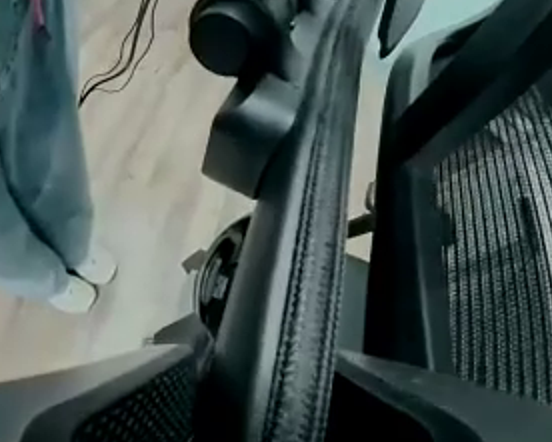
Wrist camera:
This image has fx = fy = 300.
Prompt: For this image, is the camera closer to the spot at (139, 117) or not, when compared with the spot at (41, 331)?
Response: No.

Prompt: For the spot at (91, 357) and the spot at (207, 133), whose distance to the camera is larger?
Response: The spot at (207, 133).

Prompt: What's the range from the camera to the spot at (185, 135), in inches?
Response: 47.0in.

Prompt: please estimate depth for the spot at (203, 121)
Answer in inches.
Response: 49.3in.

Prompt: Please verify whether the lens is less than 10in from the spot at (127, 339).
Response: No.

